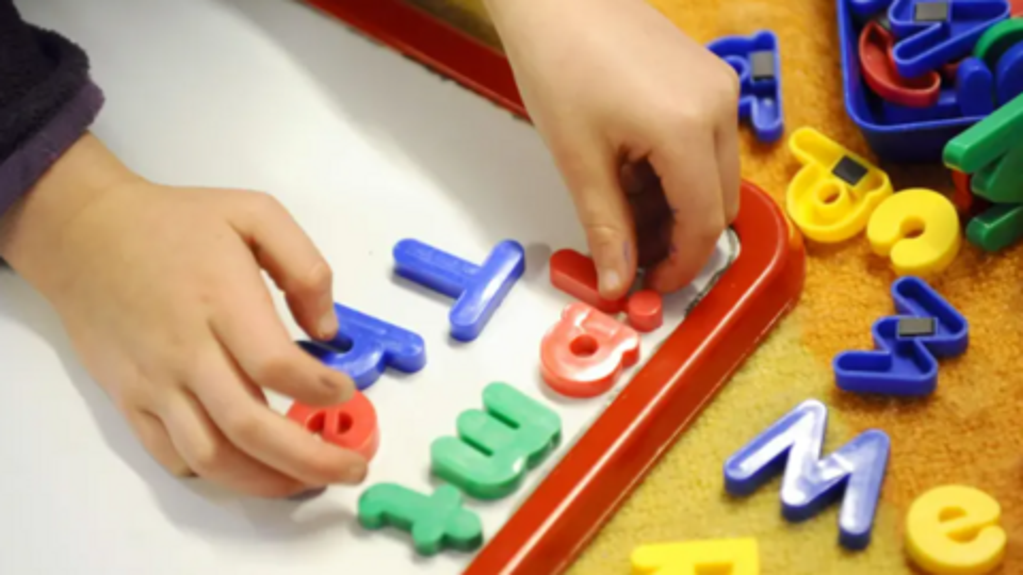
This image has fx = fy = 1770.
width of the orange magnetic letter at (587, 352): 3 centimetres
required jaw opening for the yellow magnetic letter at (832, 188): 3 centimetres
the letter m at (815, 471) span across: 4 centimetres
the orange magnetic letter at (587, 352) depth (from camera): 47 centimetres
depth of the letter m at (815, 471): 44 centimetres
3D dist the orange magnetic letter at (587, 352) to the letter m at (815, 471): 7 centimetres
